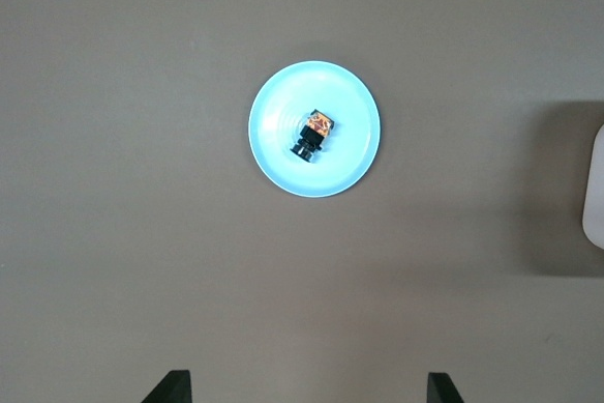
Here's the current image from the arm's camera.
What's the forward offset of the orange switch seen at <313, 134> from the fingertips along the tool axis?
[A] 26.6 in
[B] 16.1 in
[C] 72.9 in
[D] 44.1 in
[B]
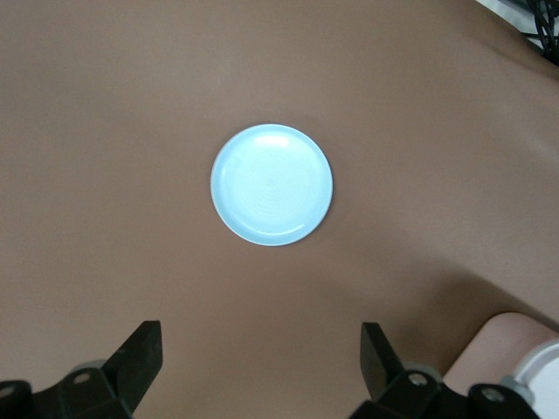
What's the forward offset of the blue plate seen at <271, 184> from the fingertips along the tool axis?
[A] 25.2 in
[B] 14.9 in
[B]
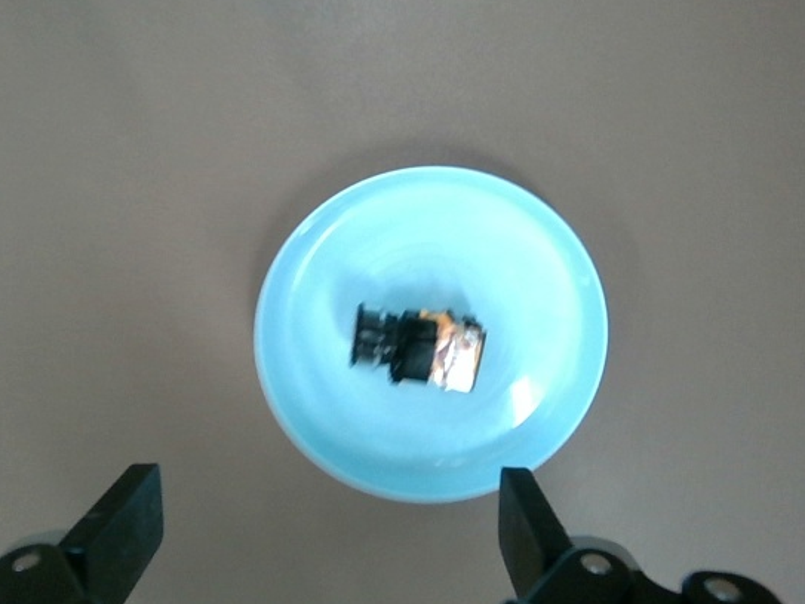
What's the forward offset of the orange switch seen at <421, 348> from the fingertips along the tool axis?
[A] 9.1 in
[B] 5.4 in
[B]
